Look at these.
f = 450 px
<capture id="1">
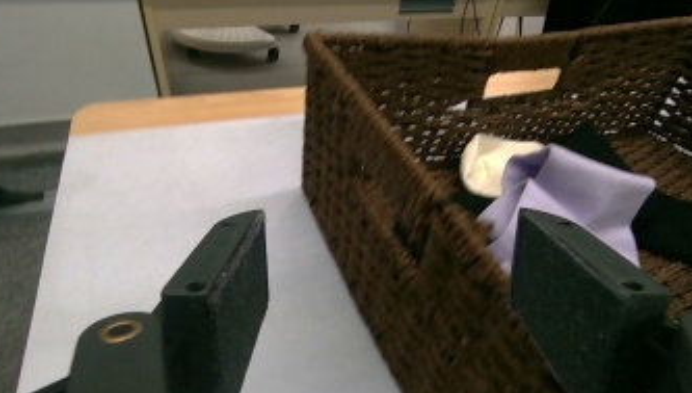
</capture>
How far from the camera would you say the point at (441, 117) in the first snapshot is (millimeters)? approximately 367mm
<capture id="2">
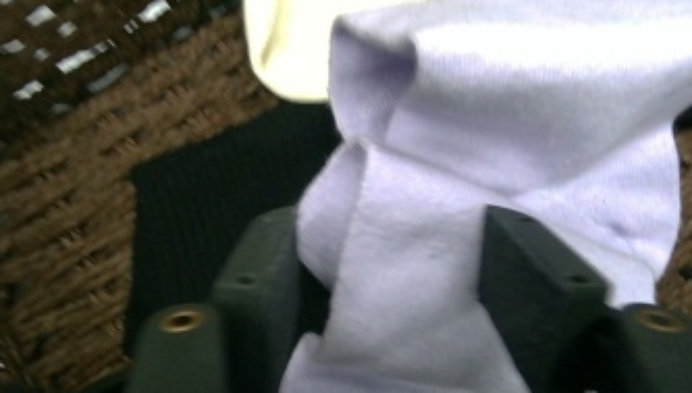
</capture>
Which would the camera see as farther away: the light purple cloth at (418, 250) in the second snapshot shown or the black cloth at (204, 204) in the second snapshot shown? the black cloth
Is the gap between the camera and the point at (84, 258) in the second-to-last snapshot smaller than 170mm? no
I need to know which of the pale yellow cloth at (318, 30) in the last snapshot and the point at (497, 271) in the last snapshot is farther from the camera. the pale yellow cloth at (318, 30) in the last snapshot
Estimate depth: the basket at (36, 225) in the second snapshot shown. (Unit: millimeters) approximately 153mm
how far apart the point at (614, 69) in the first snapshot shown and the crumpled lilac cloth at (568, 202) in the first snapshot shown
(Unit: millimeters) approximately 176mm
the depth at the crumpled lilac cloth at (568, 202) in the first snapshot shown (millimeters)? approximately 308mm
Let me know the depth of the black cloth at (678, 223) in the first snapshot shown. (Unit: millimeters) approximately 348mm
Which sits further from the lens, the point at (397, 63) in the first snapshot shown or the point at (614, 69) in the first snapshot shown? the point at (614, 69) in the first snapshot shown
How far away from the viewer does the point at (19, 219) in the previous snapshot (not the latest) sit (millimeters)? approximately 1332mm
